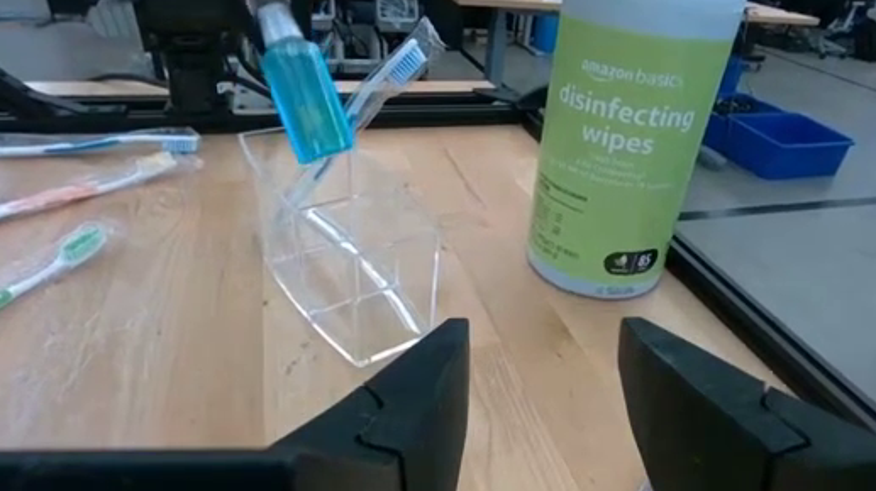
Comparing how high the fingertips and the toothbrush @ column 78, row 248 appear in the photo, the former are lower.
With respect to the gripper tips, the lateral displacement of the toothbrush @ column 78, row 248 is 11.3 inches left.
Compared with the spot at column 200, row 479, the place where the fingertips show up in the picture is higher.
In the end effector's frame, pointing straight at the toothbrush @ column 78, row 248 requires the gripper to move down.
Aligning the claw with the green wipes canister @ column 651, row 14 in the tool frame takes 2.9 inches right and 2.7 inches up.
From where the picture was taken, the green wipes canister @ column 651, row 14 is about 11.4 inches away.
